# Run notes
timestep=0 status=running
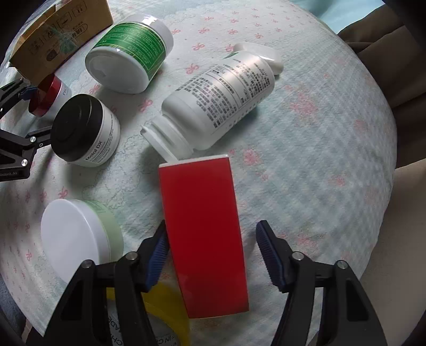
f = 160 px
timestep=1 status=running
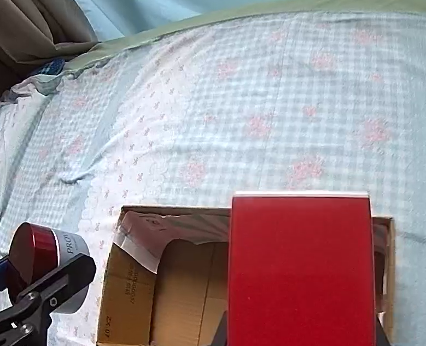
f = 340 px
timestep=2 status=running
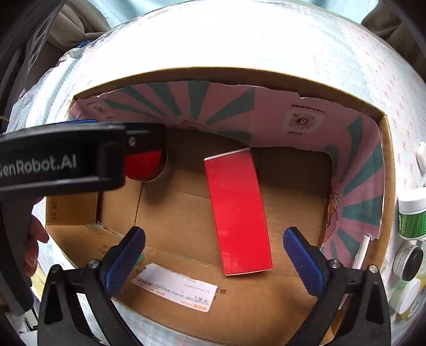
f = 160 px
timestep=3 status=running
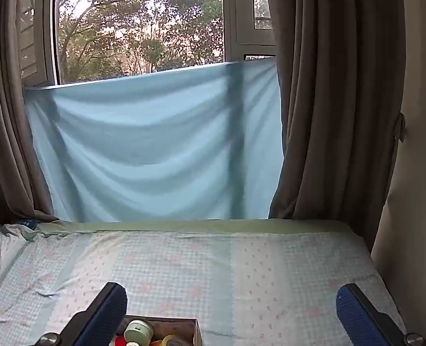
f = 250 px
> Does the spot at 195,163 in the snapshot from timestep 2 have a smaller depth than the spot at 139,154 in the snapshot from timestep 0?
No
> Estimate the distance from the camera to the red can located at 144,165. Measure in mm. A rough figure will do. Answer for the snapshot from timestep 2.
140 mm
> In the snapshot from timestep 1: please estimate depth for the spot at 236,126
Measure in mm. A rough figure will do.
517 mm
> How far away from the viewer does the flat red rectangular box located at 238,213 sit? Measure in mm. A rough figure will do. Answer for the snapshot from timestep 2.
126 mm
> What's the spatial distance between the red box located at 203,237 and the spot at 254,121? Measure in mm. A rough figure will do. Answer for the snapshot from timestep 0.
108 mm
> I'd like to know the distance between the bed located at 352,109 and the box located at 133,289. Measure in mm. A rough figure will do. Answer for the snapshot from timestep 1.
382 mm
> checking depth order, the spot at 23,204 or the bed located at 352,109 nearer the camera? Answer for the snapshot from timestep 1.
The bed located at 352,109
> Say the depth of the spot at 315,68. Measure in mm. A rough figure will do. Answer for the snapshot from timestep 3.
724 mm
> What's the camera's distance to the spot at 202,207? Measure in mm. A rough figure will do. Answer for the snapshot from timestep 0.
87 mm
